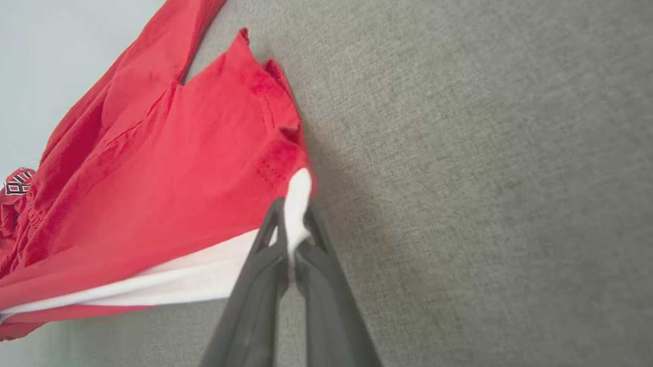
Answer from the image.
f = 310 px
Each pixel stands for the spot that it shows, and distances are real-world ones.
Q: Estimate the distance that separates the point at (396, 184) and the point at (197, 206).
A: 11.3 centimetres
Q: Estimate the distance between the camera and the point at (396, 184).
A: 12.4 centimetres
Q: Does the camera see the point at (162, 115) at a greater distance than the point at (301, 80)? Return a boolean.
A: True
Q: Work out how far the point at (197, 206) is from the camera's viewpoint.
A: 17.1 centimetres
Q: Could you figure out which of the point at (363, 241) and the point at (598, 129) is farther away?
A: The point at (363, 241)
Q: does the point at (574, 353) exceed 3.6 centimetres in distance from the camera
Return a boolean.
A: True
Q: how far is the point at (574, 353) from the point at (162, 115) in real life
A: 26.6 centimetres
